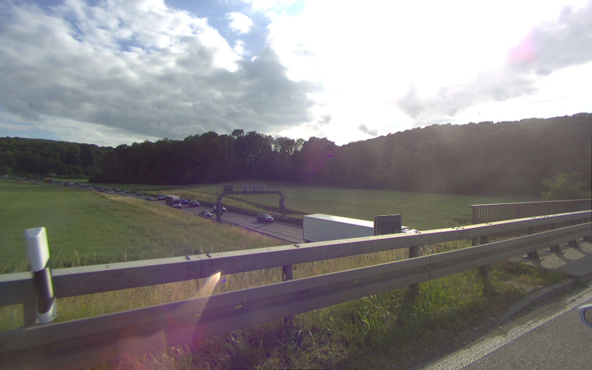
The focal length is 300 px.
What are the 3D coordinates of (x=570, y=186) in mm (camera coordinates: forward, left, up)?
(36420, -32618, 140)

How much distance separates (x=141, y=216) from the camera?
154ft

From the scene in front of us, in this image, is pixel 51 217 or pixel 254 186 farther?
pixel 254 186

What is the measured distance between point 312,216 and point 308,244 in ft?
26.2

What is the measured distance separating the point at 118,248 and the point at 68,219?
22749 millimetres

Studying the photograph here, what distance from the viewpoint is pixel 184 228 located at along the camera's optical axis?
38.1 metres

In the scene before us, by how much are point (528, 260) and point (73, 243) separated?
33.5 m

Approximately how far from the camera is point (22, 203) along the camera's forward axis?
61560 millimetres

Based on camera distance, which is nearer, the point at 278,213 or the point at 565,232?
the point at 565,232

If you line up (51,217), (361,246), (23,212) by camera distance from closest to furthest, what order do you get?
(361,246)
(51,217)
(23,212)

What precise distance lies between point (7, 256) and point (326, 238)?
27.6 metres

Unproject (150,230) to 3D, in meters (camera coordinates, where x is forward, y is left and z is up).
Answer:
(36.00, 17.46, -4.90)

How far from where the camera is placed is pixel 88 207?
59062mm

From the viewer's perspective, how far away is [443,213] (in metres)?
60.0

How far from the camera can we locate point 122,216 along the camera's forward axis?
47845 millimetres

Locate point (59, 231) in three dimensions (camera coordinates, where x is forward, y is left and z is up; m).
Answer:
(34.49, 27.10, -4.84)

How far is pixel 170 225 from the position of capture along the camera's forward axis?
4025 cm

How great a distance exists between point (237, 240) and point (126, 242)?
10419 mm

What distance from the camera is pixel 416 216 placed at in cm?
5323

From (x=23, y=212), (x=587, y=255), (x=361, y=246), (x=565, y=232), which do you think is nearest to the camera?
(x=587, y=255)

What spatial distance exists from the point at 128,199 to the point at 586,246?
84.5 meters

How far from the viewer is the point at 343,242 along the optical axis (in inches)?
1285

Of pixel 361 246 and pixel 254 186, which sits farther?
pixel 254 186
